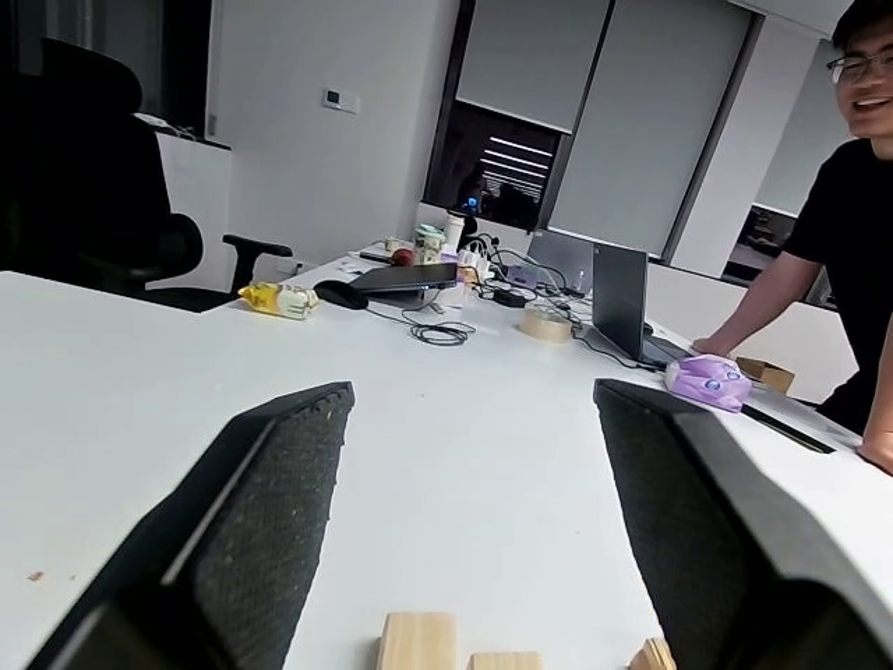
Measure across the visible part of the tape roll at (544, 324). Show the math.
Real size ≈ 10.6 cm
Edges: (523, 317), (570, 331)
Size in pixels = sqrt((570 - 523)^2 + (331 - 317)^2) = 49 px
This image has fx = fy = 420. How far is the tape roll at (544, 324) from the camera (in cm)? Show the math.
Distance from the camera = focal length * real size / size in pixels = 420 * 10.6 / 49 = 90.9 cm
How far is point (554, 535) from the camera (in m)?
0.32
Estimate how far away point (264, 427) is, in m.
0.07
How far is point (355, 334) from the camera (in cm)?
63.5
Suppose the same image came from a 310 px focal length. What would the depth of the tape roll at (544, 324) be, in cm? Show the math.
Distance from the camera = focal length * real size / size in pixels = 310 * 10.6 / 49 = 67.1 cm
